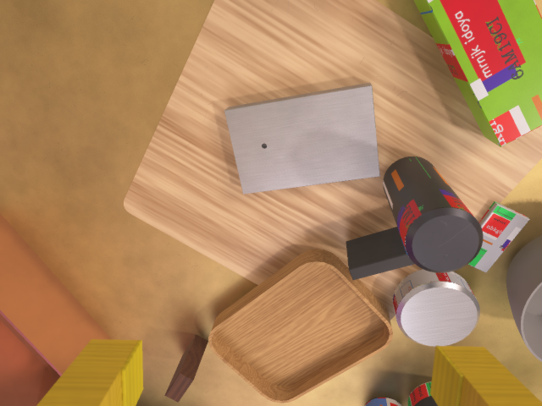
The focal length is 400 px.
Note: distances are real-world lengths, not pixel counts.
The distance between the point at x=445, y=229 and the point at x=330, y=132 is 14.5 cm.
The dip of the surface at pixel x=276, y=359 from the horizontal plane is 0°.
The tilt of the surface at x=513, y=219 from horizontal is 0°.
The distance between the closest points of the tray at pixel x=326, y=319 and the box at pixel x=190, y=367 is 1.7 cm.
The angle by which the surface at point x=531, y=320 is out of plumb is 15°.
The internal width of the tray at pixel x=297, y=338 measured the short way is 13.5 cm.
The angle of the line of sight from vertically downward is 24°.
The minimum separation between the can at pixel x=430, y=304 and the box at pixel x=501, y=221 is 1.6 cm.
